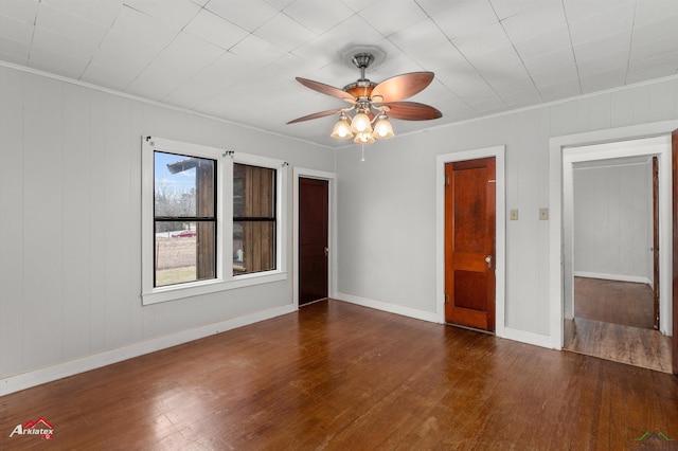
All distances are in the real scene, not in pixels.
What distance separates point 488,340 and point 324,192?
135 inches

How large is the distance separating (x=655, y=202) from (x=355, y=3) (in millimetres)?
5087

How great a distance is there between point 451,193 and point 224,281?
3.29 meters

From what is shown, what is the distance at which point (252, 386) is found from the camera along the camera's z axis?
2.78 metres

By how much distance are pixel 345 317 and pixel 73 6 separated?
428 cm

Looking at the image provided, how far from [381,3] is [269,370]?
314cm

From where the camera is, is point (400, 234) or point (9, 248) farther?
point (400, 234)

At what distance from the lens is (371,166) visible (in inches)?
207

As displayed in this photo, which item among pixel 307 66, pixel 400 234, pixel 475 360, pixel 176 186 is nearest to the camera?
pixel 307 66

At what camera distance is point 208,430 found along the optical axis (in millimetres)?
2201

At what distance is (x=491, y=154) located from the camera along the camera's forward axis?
3988 millimetres

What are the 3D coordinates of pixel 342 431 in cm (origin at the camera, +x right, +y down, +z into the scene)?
(3, 143, 219)

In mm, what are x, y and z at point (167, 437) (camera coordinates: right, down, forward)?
(-1148, 1425, 2119)

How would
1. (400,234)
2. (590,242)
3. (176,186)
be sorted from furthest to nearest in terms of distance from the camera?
(590,242) > (400,234) > (176,186)

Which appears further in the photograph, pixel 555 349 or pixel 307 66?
pixel 555 349

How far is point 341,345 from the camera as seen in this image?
3684 millimetres

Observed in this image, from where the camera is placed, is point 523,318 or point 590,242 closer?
point 523,318

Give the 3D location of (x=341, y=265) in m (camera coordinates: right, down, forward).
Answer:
(0.05, 0.72, 5.73)

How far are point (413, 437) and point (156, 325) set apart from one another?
116 inches

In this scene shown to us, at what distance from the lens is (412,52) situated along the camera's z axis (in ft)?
8.05

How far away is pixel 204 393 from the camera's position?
2.67 metres

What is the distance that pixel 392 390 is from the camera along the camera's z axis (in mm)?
2725

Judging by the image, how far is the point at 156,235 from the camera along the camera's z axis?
3.67 meters
